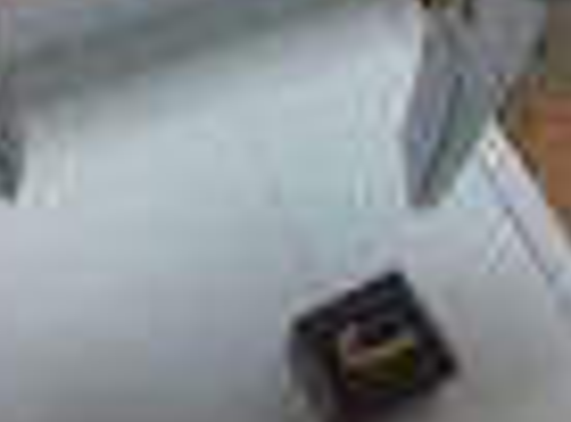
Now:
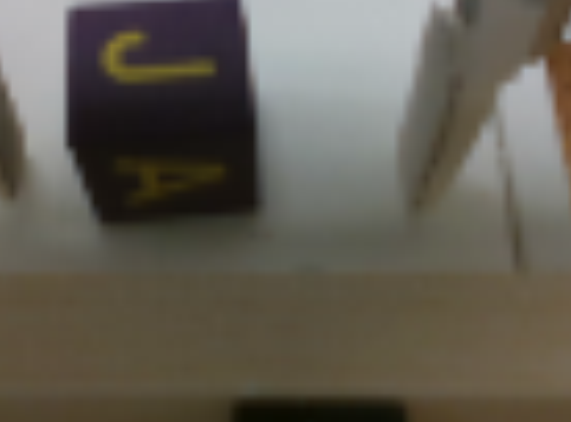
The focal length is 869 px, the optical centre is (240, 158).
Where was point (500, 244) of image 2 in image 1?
out of view
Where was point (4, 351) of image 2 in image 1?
out of view
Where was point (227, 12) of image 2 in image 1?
[401, 288]
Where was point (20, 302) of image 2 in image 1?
out of view
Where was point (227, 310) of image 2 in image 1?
out of view
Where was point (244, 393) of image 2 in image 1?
out of view
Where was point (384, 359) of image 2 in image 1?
out of view
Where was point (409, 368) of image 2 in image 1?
out of view
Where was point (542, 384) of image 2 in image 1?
out of view
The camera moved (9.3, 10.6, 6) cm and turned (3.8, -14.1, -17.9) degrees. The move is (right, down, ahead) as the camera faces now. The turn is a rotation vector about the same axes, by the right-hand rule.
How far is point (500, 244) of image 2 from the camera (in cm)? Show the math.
Match in image 1: out of view, so can't triangulate
Depth ≈ 18.3 cm
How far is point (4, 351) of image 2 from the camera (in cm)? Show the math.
Match in image 1: out of view, so can't triangulate
Depth ≈ 10.6 cm
